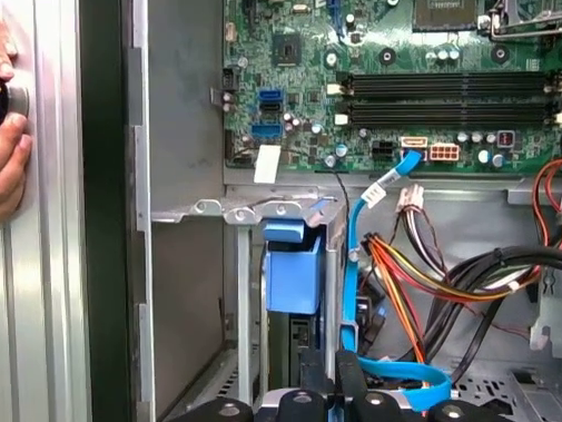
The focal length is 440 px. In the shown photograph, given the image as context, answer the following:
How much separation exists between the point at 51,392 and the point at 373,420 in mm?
410

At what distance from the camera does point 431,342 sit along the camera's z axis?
0.27 meters

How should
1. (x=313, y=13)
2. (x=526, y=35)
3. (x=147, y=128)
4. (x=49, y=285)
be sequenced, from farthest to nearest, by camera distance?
(x=49, y=285), (x=313, y=13), (x=526, y=35), (x=147, y=128)

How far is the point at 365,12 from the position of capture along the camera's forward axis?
0.991ft

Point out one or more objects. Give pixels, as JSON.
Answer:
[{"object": "light blue cable", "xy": [349, 287]}]

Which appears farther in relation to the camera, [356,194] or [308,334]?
[356,194]

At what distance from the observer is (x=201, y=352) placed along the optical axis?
0.31 meters

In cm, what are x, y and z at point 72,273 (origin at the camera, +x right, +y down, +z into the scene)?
(-18.5, 5.5, 39.9)

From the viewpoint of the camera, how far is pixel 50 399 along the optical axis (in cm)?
41.8

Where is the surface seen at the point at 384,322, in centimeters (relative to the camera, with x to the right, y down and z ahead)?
(7.9, 8.5, 33.5)

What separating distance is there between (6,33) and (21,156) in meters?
0.10

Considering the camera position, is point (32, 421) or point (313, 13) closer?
point (313, 13)

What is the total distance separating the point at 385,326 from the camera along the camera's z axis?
1.099 feet

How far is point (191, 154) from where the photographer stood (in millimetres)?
291

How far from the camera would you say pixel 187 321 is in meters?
0.28

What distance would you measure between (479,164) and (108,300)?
0.24 m

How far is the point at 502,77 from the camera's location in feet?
0.93

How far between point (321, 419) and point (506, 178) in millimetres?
261
